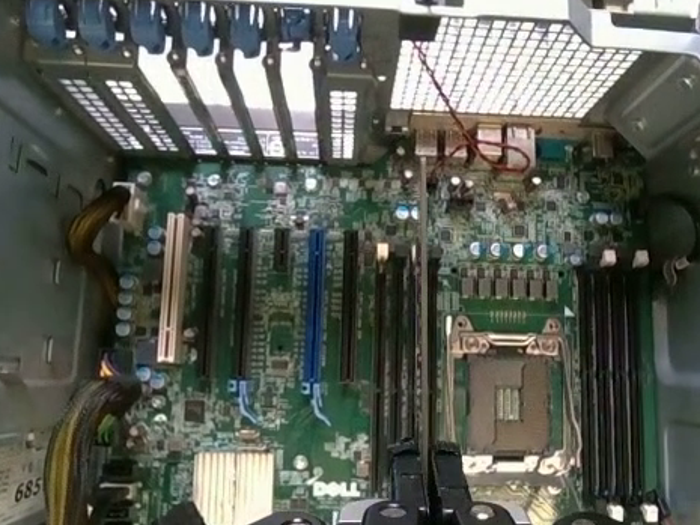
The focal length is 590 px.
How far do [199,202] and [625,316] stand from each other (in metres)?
0.266

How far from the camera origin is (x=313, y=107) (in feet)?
0.972

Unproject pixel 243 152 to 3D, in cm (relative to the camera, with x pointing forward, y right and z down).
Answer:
(35.6, -6.3, -6.4)

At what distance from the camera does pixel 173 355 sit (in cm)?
32.8

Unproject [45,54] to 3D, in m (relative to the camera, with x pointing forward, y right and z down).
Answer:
(0.261, -0.129, -0.088)

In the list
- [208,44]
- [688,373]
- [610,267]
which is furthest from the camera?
[610,267]

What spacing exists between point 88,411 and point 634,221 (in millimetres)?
324

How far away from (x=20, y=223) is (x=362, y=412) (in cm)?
19.7

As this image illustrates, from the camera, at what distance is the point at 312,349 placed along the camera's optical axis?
1.104 feet

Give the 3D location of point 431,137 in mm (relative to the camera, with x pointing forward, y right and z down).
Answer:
(356, 49, -74)

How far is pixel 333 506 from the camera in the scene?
32.8 cm

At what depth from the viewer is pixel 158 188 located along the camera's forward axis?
363mm

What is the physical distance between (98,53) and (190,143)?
0.089 m

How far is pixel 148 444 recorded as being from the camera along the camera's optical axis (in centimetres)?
33.3

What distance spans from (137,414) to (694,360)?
1.025ft

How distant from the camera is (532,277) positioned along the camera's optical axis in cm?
35.7

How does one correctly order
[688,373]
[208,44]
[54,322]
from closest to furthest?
[208,44] < [54,322] < [688,373]

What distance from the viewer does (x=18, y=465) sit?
10.39 inches

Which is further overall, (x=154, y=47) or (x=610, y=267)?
(x=610, y=267)

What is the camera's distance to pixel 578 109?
326mm

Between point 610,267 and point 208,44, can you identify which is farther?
point 610,267

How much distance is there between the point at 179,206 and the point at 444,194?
0.160 m

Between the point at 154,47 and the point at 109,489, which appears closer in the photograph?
the point at 154,47
